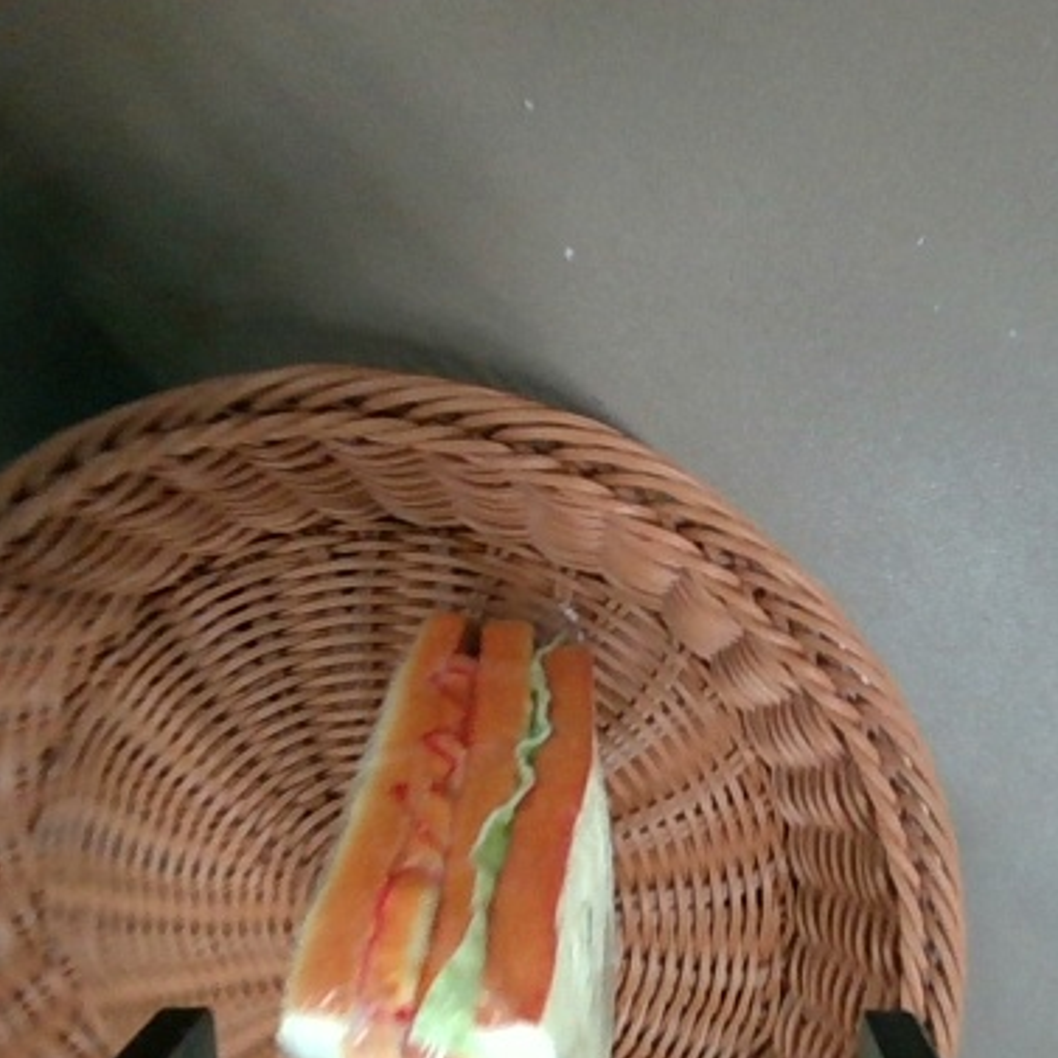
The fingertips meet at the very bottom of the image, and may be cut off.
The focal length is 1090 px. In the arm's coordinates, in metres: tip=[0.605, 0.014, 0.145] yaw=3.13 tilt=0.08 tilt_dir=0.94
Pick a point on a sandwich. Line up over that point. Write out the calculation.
Sandwich: pixel (458, 882)
Going straight down, the gripper lands at: (573, 897)
Offset right in the picture ≈ -0.021 m
Offset up in the picture ≈ 0.007 m
Picture right, in the arm's axes = (cos(yaw), sin(yaw)) = (cos(3.13), sin(3.13)) = (-1.000, 0.012)
Picture up, in the arm's axes = (-sin(yaw), cos(yaw)) = (-0.012, -1.000)
Move = offset right * picture right + offset up * picture up = -0.021 * (-1.000, 0.012) + 0.007 * (-0.012, -1.000) = (0.021, -0.007) m
Goal = tip + move = (0.605, 0.014) + (0.021, -0.007) = (0.626, 0.007) m
Length of the move = sqrt(0.021^2 + (-0.007)^2) = 0.022 m
Lined up to begin with (within 0.02 m)? 0.022 >= 0.02, so no
